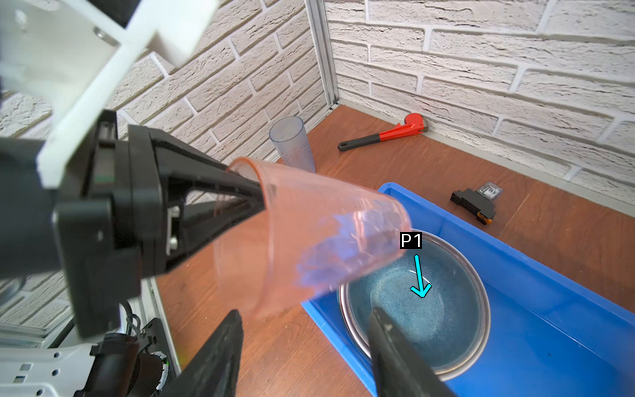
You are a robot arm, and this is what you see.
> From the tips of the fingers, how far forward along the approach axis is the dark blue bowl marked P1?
Around 6 inches forward.
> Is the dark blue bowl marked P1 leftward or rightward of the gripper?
Right, judging by the image.
